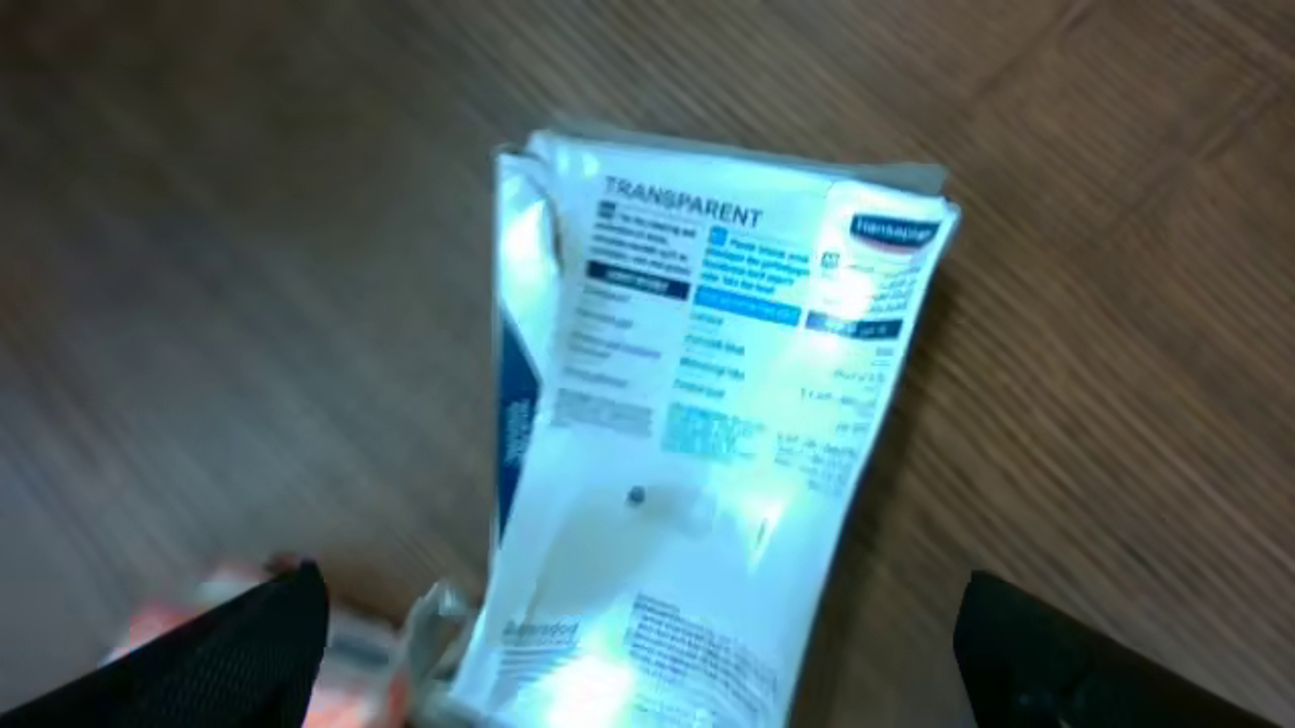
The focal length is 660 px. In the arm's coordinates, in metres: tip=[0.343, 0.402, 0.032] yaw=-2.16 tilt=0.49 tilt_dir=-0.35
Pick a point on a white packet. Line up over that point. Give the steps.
White packet: pixel (699, 466)
Going straight down, the gripper lands at: (653, 569)
Gap right in the picture ~ 0.009 m
Gap up in the picture ~ 0.018 m
Picture right, in the arm's axes = (cos(yaw), sin(yaw)) = (cos(-2.16), sin(-2.16)) = (-0.556, -0.831)
Picture up, in the arm's axes = (-sin(yaw), cos(yaw)) = (0.831, -0.556)
Move = gap right * picture right + gap up * picture up = 0.009 * (-0.556, -0.831) + 0.018 * (0.831, -0.556) = (0.010, -0.017) m
Target = tip + move = (0.343, 0.402) + (0.010, -0.017) = (0.353, 0.385) m
Length of the move = sqrt(0.010**2 + (-0.017)**2) = 0.01972 m
Lined up to begin with (within 0.02 m)? 0.01972 < 0.02, so yes
